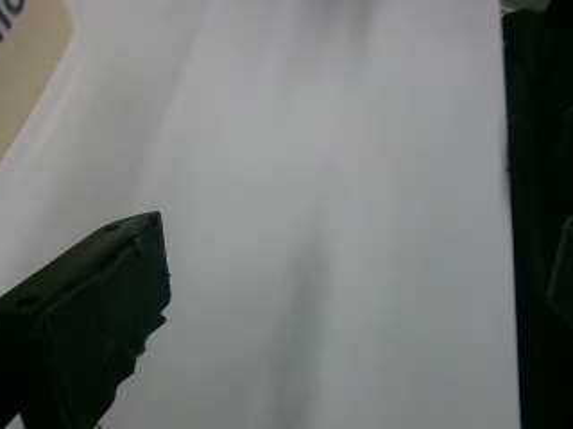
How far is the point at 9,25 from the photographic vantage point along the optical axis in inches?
7.60

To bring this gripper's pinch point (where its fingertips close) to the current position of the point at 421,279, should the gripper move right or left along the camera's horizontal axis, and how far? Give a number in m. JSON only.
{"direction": "right", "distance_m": 0.054}

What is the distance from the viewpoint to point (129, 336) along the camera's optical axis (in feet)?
0.253

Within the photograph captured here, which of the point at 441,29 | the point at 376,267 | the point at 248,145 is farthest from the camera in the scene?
the point at 441,29

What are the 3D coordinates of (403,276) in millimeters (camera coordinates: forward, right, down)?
(208, 64, 34)

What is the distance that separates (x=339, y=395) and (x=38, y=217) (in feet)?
0.560

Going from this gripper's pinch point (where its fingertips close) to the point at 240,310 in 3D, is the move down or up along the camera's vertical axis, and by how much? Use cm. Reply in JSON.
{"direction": "down", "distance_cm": 4.5}

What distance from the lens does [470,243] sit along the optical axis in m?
0.219

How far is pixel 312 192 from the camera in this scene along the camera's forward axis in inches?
8.73

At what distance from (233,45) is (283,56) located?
0.033 m

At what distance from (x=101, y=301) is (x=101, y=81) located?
0.205 m

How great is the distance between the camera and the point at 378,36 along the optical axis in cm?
27.4

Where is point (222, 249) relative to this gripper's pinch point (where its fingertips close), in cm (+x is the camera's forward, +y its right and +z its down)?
(9.4, -5.3, 1.6)

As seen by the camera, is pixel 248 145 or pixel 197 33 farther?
pixel 197 33

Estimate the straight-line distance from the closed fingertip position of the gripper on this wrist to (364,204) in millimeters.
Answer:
115

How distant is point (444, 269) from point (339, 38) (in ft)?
0.567

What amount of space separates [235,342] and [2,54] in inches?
6.84

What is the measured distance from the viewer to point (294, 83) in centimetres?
25.0

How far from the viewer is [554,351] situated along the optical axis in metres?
0.198

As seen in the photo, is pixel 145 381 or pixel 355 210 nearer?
pixel 145 381

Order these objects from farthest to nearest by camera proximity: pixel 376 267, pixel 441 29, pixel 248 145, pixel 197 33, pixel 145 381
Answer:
1. pixel 441 29
2. pixel 197 33
3. pixel 248 145
4. pixel 376 267
5. pixel 145 381

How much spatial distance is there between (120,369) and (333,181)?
0.555ft

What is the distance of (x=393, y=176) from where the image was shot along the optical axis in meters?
0.231

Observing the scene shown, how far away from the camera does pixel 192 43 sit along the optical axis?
25.4cm

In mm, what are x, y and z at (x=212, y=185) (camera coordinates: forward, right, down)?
(218, -40, -16)

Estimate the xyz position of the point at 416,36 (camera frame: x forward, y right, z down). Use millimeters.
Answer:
(278, 96, -131)
